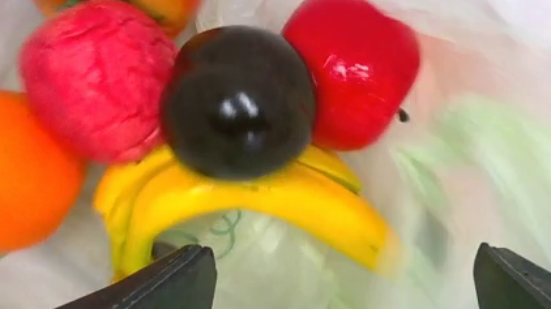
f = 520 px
Which way, right or left, is the correct direction to pan the camera to centre the orange fruit at (5, 183)?
(A) left
(B) right
A
If this image were a map with north pointing up, which of the red fruit at (361, 52) or the orange fruit at (5, 183) would lie further north?
(A) the red fruit
(B) the orange fruit
A
If the red fruit at (361, 52) tows the orange fruit at (5, 183) behind it, which way is the pair heading in the image, right or left?
(A) right
(B) left
A
